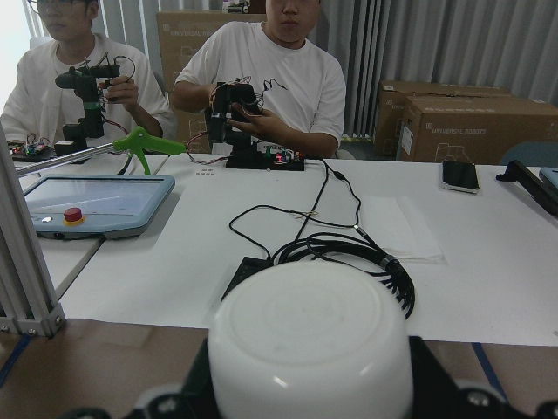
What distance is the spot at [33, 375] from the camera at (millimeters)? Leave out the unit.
388

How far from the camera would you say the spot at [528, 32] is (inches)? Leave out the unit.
115.6

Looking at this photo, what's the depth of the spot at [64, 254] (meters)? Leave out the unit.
0.684

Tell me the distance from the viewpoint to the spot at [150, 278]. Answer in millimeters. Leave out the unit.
639

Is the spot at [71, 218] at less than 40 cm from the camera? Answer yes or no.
no

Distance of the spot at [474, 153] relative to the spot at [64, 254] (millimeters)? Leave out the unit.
2475

